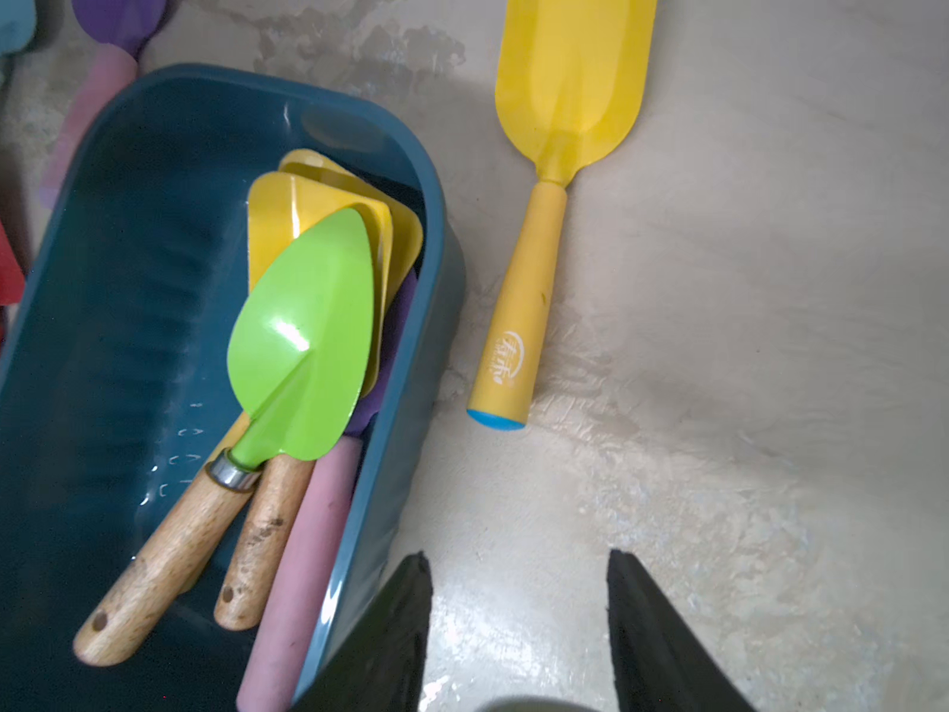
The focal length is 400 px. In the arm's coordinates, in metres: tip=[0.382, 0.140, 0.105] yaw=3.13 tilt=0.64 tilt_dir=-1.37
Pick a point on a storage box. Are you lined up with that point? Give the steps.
Storage box: pixel (107, 308)
Where the gripper would land if it went straight down: (547, 504)
Error right in the picture: about -0.199 m
Error up in the picture: about 0.080 m
Picture right, in the arm's axes = (cos(yaw), sin(yaw)) = (cos(3.13), sin(3.13)) = (-1.000, 0.012)
Picture up, in the arm's axes = (-sin(yaw), cos(yaw)) = (-0.012, -1.000)
Move = error right * picture right + error up * picture up = -0.199 * (-1.000, 0.012) + 0.080 * (-0.012, -1.000) = (0.198, -0.082) m
Target = tip + move = (0.382, 0.140) + (0.198, -0.082) = (0.580, 0.058) m
Distance to move = sqrt(0.198^2 + (-0.082)^2) = 0.214 m
Lined up (within 0.02 m)? 0.214 >= 0.02, so no
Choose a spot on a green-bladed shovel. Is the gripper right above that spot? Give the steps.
Green-bladed shovel: pixel (305, 332)
Where the gripper would land if it went straight down: (547, 504)
Error right in the picture: about -0.101 m
Error up in the picture: about 0.069 m
Picture right, in the arm's axes = (cos(yaw), sin(yaw)) = (cos(3.13), sin(3.13)) = (-1.000, 0.012)
Picture up, in the arm's axes = (-sin(yaw), cos(yaw)) = (-0.012, -1.000)
Move = error right * picture right + error up * picture up = -0.101 * (-1.000, 0.012) + 0.069 * (-0.012, -1.000) = (0.100, -0.070) m
Target = tip + move = (0.382, 0.140) + (0.100, -0.070) = (0.482, 0.070) m
Distance to move = sqrt(0.100^2 + (-0.070)^2) = 0.122 m
Lined up (within 0.02 m)? 0.122 >= 0.02, so no
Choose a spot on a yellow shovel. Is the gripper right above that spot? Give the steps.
Yellow shovel: pixel (570, 92)
Where the gripper would land if it went straight down: (547, 504)
Error right in the picture: about 0.012 m
Error up in the picture: about 0.181 m
Picture right, in the arm's axes = (cos(yaw), sin(yaw)) = (cos(3.13), sin(3.13)) = (-1.000, 0.012)
Picture up, in the arm's axes = (-sin(yaw), cos(yaw)) = (-0.012, -1.000)
Move = error right * picture right + error up * picture up = 0.012 * (-1.000, 0.012) + 0.181 * (-0.012, -1.000) = (-0.014, -0.181) m
Target = tip + move = (0.382, 0.140) + (-0.014, -0.181) = (0.368, -0.041) m
Distance to move = sqrt((-0.014)^2 + (-0.181)^2) = 0.182 m
Lined up (within 0.02 m)? 0.182 >= 0.02, so no
